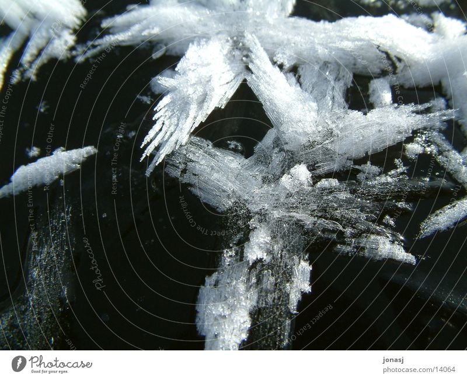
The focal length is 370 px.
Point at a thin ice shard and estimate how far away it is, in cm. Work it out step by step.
Position in the image: (192, 95)
Opposite edges: (148, 172), (229, 41)
Apparent size = sqrt((229 - 148)**2 + (172 - 41)**2) = 154 px
Real size ~ 3.2 cm
Distance from the camera = focal length * real size / apparent size = 370 * 3.2 / 154 = 7.7 cm
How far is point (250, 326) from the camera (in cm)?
7.0
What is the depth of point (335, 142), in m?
0.075
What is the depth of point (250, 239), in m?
0.073
